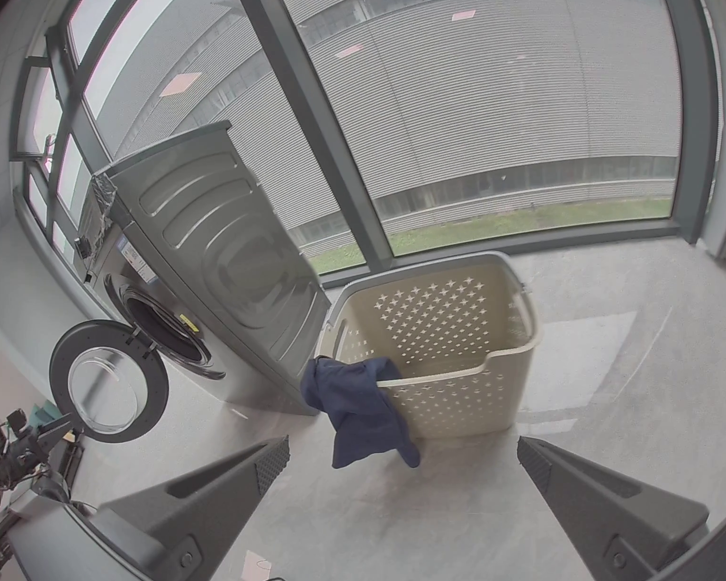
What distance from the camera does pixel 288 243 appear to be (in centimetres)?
75.4

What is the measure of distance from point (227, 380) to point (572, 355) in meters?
1.053

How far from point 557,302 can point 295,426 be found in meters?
0.982

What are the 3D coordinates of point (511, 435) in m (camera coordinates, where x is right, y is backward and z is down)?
(0.345, -0.450, 0.341)

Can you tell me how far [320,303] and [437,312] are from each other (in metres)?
0.434

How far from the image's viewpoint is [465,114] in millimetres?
729

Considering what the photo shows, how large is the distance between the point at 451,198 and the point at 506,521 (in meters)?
1.076

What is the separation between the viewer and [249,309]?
0.591 meters

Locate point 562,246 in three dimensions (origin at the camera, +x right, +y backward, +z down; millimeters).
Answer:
(846, -845, -212)

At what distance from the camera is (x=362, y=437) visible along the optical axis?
0.369 m

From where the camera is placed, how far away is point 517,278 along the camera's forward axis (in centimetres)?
37.3

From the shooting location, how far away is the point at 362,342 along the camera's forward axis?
23.74 inches

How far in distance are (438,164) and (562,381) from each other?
2.834 ft

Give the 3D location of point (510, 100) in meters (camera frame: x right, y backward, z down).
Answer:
(0.484, -0.645, -0.685)

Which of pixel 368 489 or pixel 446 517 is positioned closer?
pixel 446 517

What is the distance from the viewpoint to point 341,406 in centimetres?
35.2

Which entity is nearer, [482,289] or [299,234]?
[482,289]

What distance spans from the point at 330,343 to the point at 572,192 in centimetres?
109.2

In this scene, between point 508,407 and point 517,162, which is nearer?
point 508,407

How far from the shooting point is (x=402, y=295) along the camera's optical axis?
0.561 metres

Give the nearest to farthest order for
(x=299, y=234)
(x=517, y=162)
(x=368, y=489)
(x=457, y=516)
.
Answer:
1. (x=457, y=516)
2. (x=368, y=489)
3. (x=517, y=162)
4. (x=299, y=234)

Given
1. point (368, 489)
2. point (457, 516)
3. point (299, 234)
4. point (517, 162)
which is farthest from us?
point (299, 234)

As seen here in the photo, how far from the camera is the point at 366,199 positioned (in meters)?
1.020
